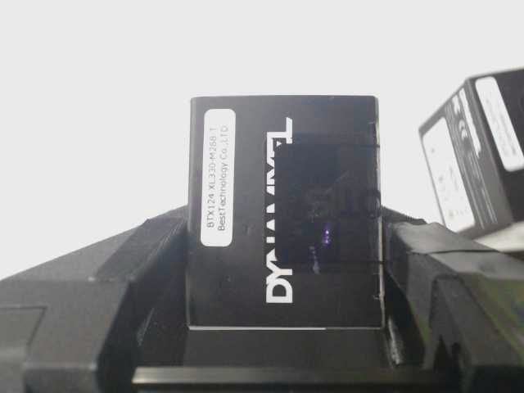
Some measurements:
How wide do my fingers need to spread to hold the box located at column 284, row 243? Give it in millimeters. About 45 millimeters, judging by the image.
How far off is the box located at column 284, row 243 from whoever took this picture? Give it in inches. The camera is 4.9 inches from the box located at column 284, row 243.
